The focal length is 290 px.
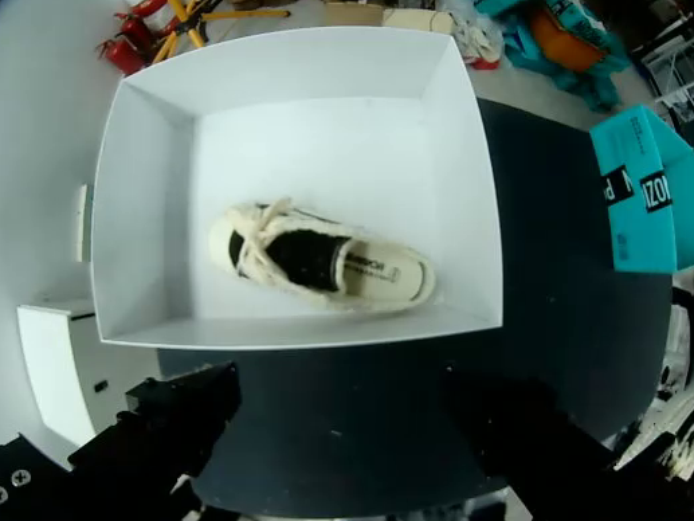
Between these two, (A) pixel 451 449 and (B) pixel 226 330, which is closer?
(B) pixel 226 330

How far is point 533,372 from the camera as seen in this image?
35.1cm

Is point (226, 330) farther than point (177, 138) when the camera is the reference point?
No

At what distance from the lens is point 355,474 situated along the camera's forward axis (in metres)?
0.338

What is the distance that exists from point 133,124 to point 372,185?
12.58 inches

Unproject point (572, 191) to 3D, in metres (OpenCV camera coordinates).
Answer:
(0.387, -0.122, 0.362)

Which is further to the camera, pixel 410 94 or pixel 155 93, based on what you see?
pixel 410 94

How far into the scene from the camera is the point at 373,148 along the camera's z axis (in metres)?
0.348

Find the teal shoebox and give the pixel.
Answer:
(647,187)

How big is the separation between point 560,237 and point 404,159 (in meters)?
0.281

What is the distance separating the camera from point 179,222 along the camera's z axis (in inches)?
13.37

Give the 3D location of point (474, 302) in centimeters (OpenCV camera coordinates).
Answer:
(12.4, 4.0, 25.4)

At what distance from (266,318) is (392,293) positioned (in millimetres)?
157

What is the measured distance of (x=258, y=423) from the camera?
0.336 meters

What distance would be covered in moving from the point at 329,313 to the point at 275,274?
0.346 ft

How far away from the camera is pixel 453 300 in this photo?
1.012 ft

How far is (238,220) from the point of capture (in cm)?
27.0

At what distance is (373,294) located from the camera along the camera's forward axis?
31.9cm
